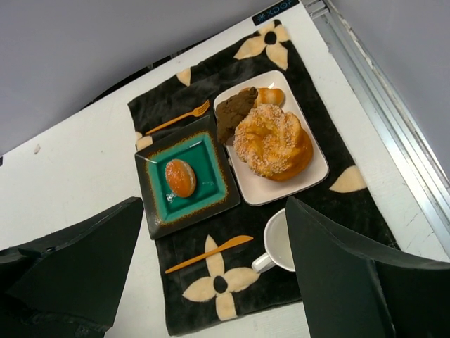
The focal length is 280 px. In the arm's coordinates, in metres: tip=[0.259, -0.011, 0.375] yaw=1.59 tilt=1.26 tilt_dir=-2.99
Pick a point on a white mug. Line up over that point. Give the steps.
White mug: pixel (278, 253)
Spot straight below the gripper: (301, 249)
Offset right in the image ≈ -0.019 m
Offset up in the image ≈ -0.012 m
Image right, in the arm's axes = (cos(yaw), sin(yaw)) = (cos(1.59), sin(1.59)) = (-0.019, 1.000)
Image up, in the arm's axes = (-sin(yaw), cos(yaw)) = (-1.000, -0.019)
Move = offset right * image right + offset up * image up = -0.019 * (-0.019, 1.000) + (-0.012) * (-1.000, -0.019) = (0.012, -0.019) m
New position = tip + move = (0.259, -0.011) + (0.012, -0.019) = (0.271, -0.030) m
Length of the move = sqrt(0.012^2 + (-0.019)^2) = 0.022 m
Lined up to begin with (within 0.02 m)? 0.022 >= 0.02, so no
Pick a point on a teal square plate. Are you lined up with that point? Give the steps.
Teal square plate: pixel (171, 213)
Spot straight below the gripper: (301, 249)
Offset right in the image ≈ -0.255 m
Offset up in the image ≈ 0.077 m
Image right, in the arm's axes = (cos(yaw), sin(yaw)) = (cos(1.59), sin(1.59)) = (-0.019, 1.000)
Image up, in the arm's axes = (-sin(yaw), cos(yaw)) = (-1.000, -0.019)
Move = offset right * image right + offset up * image up = -0.255 * (-0.019, 1.000) + 0.077 * (-1.000, -0.019) = (-0.072, -0.256) m
New position = tip + move = (0.259, -0.011) + (-0.072, -0.256) = (0.187, -0.267) m
Length of the move = sqrt((-0.072)^2 + (-0.256)^2) = 0.266 m
Lined up (within 0.02 m)? 0.266 >= 0.02, so no
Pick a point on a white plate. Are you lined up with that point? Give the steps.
White plate: pixel (260, 190)
Spot straight below the gripper: (301, 249)
Offset right in the image ≈ -0.063 m
Offset up in the image ≈ 0.103 m
Image right, in the arm's axes = (cos(yaw), sin(yaw)) = (cos(1.59), sin(1.59)) = (-0.019, 1.000)
Image up, in the arm's axes = (-sin(yaw), cos(yaw)) = (-1.000, -0.019)
Move = offset right * image right + offset up * image up = -0.063 * (-0.019, 1.000) + 0.103 * (-1.000, -0.019) = (-0.102, -0.065) m
New position = tip + move = (0.259, -0.011) + (-0.102, -0.065) = (0.157, -0.076) m
Length of the move = sqrt((-0.102)^2 + (-0.065)^2) = 0.121 m
Lined up (within 0.02 m)? 0.121 >= 0.02, so no
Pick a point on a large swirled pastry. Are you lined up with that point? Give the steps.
Large swirled pastry: pixel (272, 142)
Spot straight below the gripper: (301, 249)
Offset right in the image ≈ -0.024 m
Offset up in the image ≈ 0.165 m
Image right, in the arm's axes = (cos(yaw), sin(yaw)) = (cos(1.59), sin(1.59)) = (-0.019, 1.000)
Image up, in the arm's axes = (-sin(yaw), cos(yaw)) = (-1.000, -0.019)
Move = offset right * image right + offset up * image up = -0.024 * (-0.019, 1.000) + 0.165 * (-1.000, -0.019) = (-0.165, -0.027) m
New position = tip + move = (0.259, -0.011) + (-0.165, -0.027) = (0.094, -0.038) m
Length of the move = sqrt((-0.165)^2 + (-0.027)^2) = 0.167 m
Lined up (within 0.02 m)? 0.167 >= 0.02, so no
